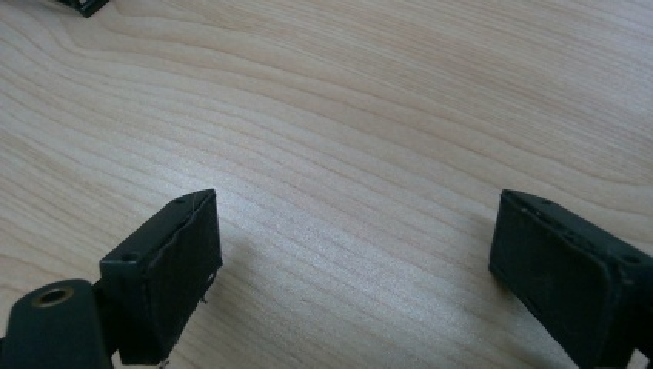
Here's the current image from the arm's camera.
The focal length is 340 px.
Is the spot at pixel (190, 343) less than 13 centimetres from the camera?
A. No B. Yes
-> B
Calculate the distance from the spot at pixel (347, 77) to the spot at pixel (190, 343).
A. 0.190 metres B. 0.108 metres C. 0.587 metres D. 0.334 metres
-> B
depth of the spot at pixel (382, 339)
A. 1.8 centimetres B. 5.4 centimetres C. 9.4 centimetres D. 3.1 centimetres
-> C
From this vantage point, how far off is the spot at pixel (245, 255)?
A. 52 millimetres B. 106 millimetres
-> B
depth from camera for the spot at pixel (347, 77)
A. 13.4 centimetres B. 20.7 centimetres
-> A
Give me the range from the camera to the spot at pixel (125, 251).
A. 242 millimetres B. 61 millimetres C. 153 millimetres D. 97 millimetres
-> B
